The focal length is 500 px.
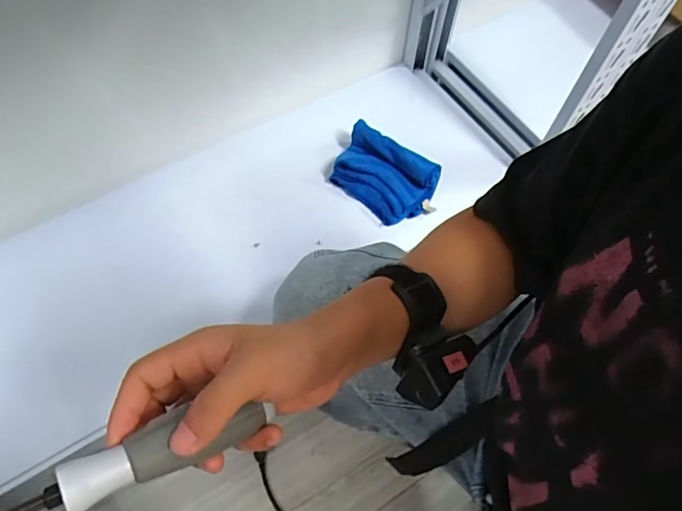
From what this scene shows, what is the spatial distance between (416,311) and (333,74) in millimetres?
911

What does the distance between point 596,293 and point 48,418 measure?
830mm

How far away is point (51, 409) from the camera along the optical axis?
79.8cm

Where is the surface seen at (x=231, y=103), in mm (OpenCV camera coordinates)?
(-225, -314, 1023)

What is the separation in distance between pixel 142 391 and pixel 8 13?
594 millimetres

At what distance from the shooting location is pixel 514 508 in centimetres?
35.3

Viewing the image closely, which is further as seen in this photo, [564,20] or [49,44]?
[564,20]

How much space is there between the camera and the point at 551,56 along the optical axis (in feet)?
4.368

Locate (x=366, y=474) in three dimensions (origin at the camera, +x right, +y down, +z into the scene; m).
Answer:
(0.041, 0.363, 0.824)

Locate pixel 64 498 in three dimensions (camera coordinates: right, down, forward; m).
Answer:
(-0.132, 0.116, 0.237)

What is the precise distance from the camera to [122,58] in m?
0.775

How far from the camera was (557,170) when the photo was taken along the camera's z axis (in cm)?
35.3

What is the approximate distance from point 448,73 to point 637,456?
0.999m

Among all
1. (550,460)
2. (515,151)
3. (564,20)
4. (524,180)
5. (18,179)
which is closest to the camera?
(550,460)

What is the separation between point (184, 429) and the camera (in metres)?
0.256

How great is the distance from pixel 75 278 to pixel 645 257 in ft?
2.550

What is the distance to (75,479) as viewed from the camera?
0.242 metres

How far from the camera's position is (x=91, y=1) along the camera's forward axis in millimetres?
647

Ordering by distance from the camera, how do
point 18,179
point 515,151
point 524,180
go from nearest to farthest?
1. point 524,180
2. point 18,179
3. point 515,151

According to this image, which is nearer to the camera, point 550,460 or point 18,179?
point 550,460

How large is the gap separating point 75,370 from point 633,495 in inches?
31.71

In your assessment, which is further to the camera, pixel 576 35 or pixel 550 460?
pixel 576 35

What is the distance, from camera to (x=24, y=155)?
2.631 feet
